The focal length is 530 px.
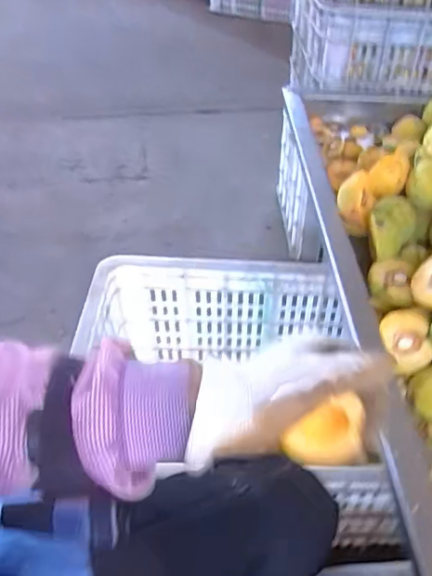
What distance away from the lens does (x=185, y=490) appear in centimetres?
35.8

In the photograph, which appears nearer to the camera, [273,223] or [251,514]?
[251,514]

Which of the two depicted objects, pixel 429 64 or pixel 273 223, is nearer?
pixel 429 64

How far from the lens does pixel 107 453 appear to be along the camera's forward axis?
0.972ft

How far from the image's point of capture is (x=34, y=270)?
139.6cm

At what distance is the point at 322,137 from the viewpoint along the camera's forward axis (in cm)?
82.4

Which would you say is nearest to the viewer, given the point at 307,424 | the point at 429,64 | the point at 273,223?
the point at 307,424

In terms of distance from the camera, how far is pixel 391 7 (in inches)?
35.26

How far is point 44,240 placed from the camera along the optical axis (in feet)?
4.548

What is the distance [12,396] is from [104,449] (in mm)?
58

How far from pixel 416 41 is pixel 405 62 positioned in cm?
4.3

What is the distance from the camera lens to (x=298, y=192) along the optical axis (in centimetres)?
119.5

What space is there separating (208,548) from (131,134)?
1.518 m

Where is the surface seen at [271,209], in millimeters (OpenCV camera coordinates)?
(155, -202, 1411)

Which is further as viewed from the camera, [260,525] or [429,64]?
[429,64]

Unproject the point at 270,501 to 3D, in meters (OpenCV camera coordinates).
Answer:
(0.038, 0.146, 0.347)

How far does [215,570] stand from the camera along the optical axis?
32.6 centimetres

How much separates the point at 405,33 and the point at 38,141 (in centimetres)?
107.1

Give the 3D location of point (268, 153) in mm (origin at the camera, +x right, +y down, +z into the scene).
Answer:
(167, -393, 1603)

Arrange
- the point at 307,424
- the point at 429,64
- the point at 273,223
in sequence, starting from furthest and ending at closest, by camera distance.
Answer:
1. the point at 273,223
2. the point at 429,64
3. the point at 307,424

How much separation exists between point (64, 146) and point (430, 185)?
1226 millimetres

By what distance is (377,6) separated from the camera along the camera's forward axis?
2.925 ft

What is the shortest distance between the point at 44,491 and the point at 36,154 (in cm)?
140.4
